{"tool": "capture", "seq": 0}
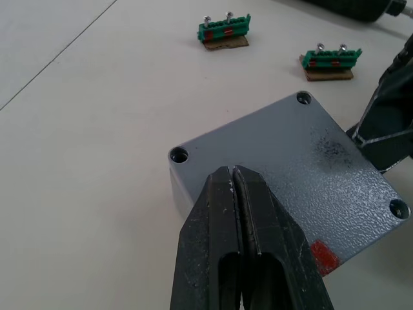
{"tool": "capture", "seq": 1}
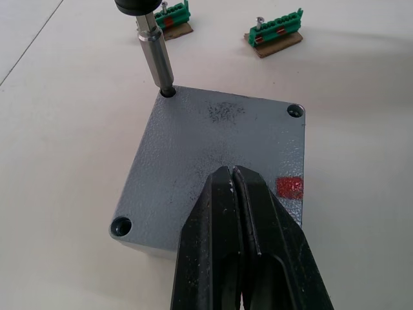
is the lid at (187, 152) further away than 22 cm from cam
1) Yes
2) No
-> 2
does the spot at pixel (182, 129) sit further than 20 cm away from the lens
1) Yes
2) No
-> 2
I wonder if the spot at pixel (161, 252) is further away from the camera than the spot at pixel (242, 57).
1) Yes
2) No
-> 2
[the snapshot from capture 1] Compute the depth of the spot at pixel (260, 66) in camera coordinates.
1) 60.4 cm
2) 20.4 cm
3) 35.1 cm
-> 2
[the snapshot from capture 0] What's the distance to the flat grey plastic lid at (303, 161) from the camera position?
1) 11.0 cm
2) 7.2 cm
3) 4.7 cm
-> 1
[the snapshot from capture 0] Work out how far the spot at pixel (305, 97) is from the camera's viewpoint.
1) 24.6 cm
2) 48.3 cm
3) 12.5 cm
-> 3
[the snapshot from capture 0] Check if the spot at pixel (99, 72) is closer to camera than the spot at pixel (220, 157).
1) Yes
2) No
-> 2
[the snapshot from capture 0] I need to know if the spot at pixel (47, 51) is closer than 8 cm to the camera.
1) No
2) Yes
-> 1
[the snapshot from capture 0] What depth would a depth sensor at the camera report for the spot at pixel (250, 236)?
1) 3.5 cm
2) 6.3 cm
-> 2
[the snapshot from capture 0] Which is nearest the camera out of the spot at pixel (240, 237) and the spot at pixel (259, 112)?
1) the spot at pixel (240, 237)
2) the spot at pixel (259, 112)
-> 1
